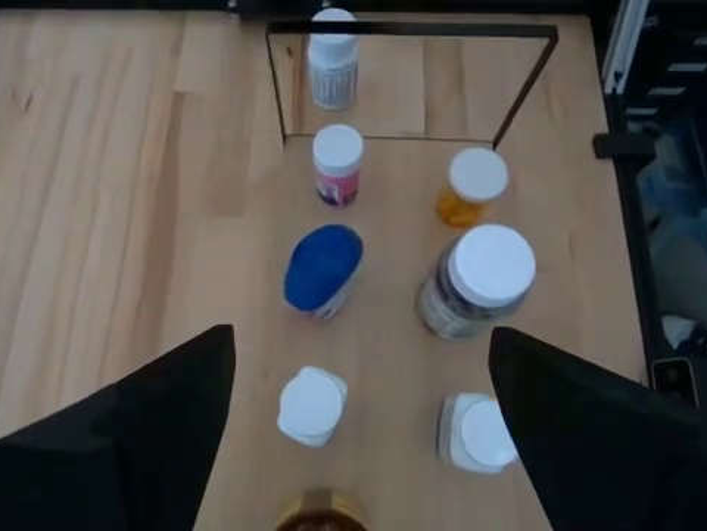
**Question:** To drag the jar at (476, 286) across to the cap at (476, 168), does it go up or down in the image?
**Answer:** up

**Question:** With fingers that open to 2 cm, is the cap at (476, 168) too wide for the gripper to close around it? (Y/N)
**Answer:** Y

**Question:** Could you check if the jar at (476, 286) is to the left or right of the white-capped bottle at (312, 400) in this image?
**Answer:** right

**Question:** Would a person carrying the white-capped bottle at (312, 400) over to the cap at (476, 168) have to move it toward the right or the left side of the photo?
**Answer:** right

